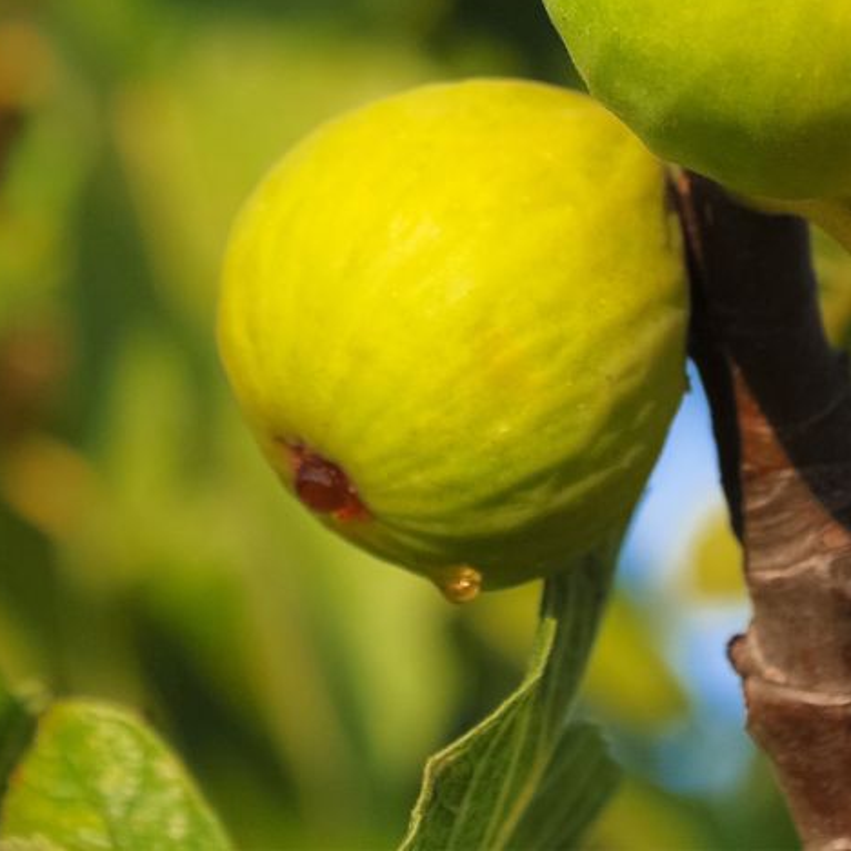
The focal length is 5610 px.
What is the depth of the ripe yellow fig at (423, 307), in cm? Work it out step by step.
Edges: (452, 82), (452, 600)
Actual size: about 3.9 cm
Apparent size = 600 - 82 = 518 px
Distance from the camera = focal length * actual size / apparent size = 5610 * 3.9 / 518 = 42.2 cm
